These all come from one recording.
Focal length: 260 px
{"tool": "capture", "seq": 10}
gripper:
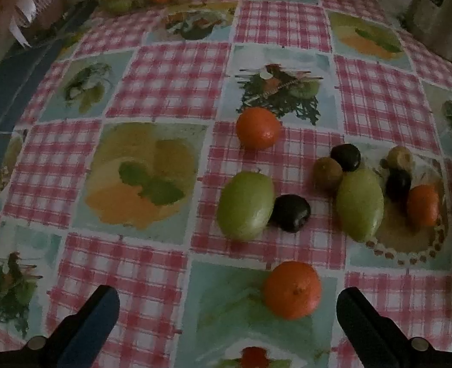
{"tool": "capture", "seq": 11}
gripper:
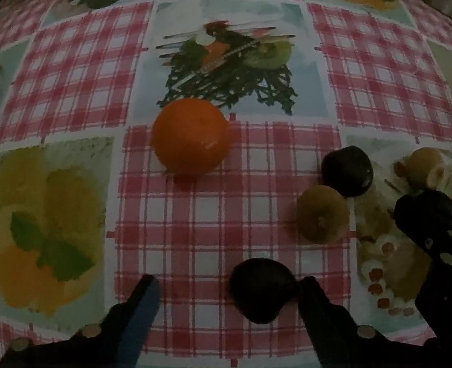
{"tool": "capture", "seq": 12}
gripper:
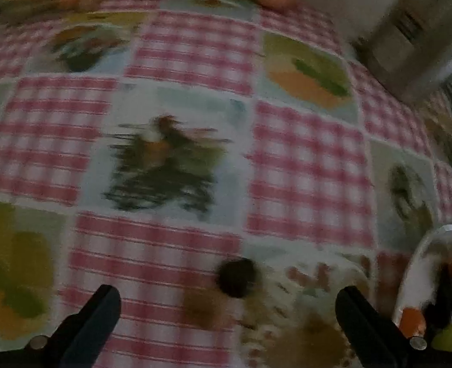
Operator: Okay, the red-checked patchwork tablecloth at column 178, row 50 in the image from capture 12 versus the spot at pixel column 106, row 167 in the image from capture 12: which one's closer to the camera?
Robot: The spot at pixel column 106, row 167 in the image from capture 12
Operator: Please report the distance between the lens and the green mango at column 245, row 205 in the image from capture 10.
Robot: Roughly 7.0 inches
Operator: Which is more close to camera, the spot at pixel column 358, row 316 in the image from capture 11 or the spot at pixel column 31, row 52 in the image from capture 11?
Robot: The spot at pixel column 358, row 316 in the image from capture 11
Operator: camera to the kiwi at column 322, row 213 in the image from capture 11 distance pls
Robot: Roughly 4.3 inches
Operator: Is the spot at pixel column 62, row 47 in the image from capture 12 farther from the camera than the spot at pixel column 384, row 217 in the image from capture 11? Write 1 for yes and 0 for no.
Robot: 1
